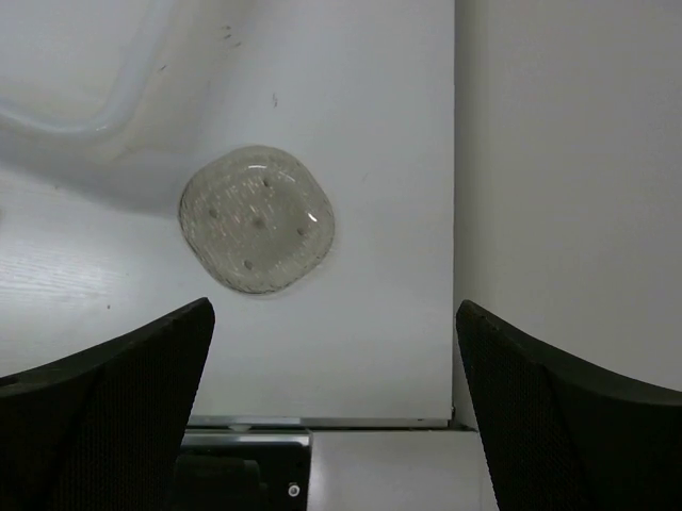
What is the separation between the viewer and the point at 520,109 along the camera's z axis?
45.9 centimetres

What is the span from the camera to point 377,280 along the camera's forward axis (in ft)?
1.511

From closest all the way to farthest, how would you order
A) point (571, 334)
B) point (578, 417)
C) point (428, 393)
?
point (578, 417) → point (571, 334) → point (428, 393)

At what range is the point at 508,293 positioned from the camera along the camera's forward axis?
17.35 inches

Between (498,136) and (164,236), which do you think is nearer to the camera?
(164,236)

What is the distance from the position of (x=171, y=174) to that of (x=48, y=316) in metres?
0.165

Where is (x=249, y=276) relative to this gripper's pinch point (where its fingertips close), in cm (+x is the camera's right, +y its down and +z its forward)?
(-9.3, 0.4, 26.4)

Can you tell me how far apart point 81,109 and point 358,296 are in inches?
12.81

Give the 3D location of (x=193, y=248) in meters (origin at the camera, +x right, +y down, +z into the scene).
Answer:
(-0.151, -0.004, 0.402)

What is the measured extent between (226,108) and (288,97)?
2.74 inches

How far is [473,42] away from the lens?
55.8 centimetres

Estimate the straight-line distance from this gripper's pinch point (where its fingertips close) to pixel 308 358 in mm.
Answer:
289

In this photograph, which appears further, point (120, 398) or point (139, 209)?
point (139, 209)

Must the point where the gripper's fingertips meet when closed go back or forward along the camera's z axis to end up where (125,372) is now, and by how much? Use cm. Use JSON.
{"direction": "back", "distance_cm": 5.9}

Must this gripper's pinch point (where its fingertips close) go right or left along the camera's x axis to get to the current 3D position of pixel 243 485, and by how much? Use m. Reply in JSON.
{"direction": "left", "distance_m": 0.062}

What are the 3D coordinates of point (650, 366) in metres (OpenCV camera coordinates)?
(0.211, 0.080, 0.290)

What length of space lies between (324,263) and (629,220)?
27.6cm

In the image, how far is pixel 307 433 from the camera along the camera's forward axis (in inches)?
16.02

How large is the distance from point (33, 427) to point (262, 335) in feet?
1.157

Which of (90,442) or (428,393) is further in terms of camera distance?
(428,393)

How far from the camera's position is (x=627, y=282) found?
315mm

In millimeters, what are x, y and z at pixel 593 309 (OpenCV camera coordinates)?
(199, 47, 341)

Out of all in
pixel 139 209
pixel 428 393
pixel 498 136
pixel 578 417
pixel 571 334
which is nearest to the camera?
pixel 578 417

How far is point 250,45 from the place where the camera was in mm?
460

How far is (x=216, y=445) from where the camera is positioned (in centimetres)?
37.6

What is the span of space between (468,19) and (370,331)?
1.457 ft

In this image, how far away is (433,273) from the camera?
484 mm
